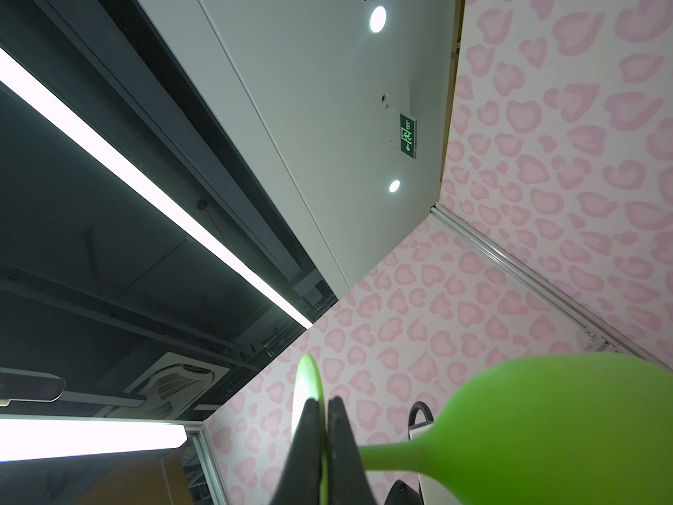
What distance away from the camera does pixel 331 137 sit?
1.99 m

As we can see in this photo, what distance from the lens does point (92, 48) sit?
137.9 cm

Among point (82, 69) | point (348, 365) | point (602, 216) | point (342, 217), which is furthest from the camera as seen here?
point (342, 217)

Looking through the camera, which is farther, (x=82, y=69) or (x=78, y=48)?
(x=82, y=69)

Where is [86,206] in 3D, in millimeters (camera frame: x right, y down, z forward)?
(-1822, -311, 1948)

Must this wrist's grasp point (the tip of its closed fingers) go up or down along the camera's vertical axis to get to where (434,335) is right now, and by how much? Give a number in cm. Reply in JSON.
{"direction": "down", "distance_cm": 17.7}

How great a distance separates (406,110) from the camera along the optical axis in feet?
7.40

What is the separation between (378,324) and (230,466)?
1.909ft

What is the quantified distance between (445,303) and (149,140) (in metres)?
2.16

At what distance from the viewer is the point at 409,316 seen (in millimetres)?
889

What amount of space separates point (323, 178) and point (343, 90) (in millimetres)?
581

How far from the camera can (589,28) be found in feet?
1.42

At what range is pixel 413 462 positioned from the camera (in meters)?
0.11

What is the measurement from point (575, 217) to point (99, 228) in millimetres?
2772

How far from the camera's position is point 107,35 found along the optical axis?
1389 millimetres

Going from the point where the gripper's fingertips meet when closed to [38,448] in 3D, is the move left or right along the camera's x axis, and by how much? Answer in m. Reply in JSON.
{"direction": "left", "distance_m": 0.495}

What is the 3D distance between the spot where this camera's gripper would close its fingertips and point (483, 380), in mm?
86

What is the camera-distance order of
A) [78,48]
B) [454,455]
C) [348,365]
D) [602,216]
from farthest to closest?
[78,48]
[348,365]
[602,216]
[454,455]

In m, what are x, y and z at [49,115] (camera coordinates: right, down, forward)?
(-1.142, -0.508, 1.057)

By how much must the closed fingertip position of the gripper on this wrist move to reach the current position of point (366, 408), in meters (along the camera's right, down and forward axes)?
(0.089, 0.362, 0.710)

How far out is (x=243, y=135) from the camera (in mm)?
1611

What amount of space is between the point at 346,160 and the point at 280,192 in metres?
0.57

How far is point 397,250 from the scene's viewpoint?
3.271 ft

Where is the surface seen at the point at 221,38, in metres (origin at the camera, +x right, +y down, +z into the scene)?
(-0.537, -0.926, 1.280)

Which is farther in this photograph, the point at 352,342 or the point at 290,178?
the point at 290,178

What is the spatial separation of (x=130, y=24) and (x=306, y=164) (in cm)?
116.8

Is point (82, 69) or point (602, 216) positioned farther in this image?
point (82, 69)
